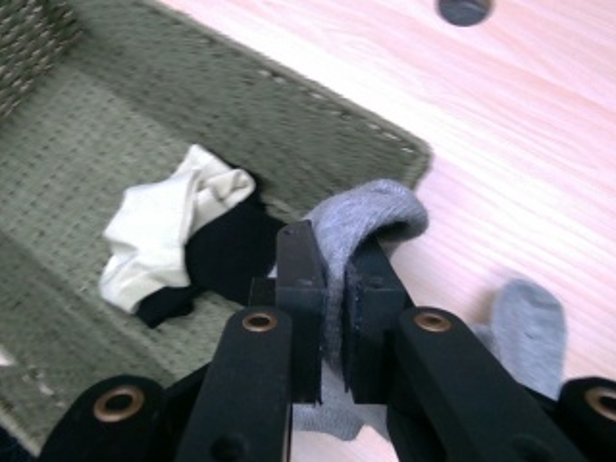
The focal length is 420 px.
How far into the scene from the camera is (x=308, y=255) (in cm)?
9.3

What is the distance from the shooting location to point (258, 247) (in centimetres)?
31.2

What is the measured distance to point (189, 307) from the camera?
32.9 centimetres

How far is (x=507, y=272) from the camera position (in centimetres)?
33.1

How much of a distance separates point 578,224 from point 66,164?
0.45 meters

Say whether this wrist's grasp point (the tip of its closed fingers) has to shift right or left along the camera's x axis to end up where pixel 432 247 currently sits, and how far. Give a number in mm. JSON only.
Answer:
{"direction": "right", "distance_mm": 96}

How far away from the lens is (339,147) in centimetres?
29.6

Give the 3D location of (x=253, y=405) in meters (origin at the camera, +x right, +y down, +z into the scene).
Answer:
(-0.007, 0.022, 0.054)

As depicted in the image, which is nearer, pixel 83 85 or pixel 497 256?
pixel 497 256

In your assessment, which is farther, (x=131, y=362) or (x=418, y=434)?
(x=131, y=362)

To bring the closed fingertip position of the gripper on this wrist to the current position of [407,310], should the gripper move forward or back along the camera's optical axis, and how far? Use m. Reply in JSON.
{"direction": "back", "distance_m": 0.035}

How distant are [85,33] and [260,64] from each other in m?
0.27

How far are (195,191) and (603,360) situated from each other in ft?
1.06

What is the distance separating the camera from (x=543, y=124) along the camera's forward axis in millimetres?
357

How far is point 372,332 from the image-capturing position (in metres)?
0.08

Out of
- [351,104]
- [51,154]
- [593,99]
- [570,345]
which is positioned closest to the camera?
[351,104]

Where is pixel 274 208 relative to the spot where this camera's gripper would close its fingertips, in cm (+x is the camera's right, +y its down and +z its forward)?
(-3.1, -2.5, 24.2)

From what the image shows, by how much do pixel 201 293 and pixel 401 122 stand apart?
0.23m

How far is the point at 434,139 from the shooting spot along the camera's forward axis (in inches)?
14.25

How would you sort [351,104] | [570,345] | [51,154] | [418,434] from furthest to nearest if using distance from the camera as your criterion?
[51,154] > [570,345] > [351,104] > [418,434]

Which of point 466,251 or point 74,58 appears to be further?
point 74,58

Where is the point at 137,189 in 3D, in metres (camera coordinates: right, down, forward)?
(-0.145, -0.035, 0.347)

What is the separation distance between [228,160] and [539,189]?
259 millimetres

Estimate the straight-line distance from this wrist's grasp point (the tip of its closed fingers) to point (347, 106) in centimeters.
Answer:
15.5

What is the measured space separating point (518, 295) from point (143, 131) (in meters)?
0.35

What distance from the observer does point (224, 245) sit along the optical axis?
0.32 meters

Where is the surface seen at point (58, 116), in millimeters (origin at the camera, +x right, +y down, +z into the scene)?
(-247, -114, 399)
